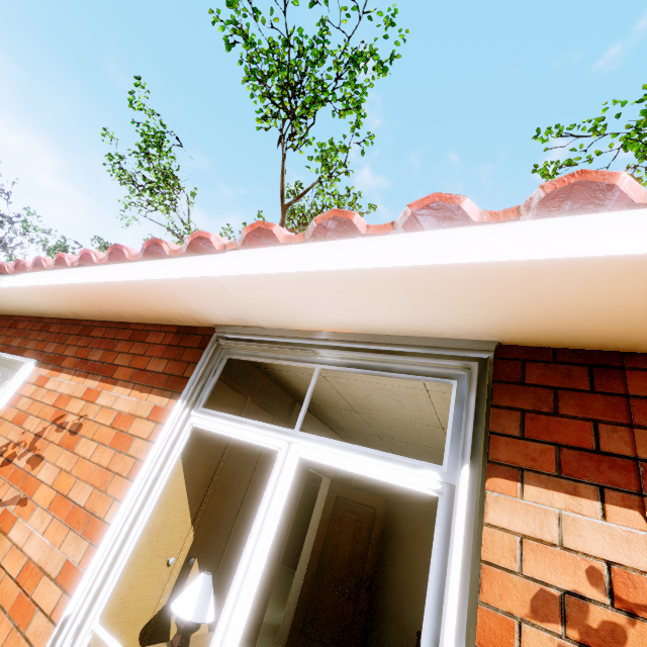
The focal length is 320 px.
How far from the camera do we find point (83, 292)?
295cm

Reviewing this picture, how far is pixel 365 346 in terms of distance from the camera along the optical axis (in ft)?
6.44

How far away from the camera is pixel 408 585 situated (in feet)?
16.3

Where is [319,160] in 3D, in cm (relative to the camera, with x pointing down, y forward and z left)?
(-500, 990, 11)

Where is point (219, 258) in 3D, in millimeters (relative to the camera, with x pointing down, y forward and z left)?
(-410, 2033, 651)

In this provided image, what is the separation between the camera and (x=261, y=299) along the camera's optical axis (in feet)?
6.64

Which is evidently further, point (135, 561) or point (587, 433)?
point (135, 561)

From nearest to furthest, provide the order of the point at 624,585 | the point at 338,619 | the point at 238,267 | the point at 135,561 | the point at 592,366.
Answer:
the point at 624,585 < the point at 592,366 < the point at 238,267 < the point at 135,561 < the point at 338,619

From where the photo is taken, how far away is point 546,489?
4.16ft

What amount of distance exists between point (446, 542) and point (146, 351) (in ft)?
8.85

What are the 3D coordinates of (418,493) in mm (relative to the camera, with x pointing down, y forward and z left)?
(2950, 5602, -1637)

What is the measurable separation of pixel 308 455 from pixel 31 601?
1908mm

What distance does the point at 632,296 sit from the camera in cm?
115

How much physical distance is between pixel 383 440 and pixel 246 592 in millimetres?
3542

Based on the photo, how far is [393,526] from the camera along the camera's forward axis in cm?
548

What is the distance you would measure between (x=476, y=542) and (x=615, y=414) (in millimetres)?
760

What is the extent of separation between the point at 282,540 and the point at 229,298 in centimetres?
291

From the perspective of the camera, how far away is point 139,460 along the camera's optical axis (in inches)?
87.0

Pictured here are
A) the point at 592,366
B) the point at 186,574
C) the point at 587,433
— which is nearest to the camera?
the point at 587,433

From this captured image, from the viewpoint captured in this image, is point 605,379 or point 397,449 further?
point 397,449

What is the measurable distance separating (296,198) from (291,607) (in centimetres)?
1079

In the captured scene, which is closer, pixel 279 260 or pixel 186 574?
pixel 279 260

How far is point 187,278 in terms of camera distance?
2082mm
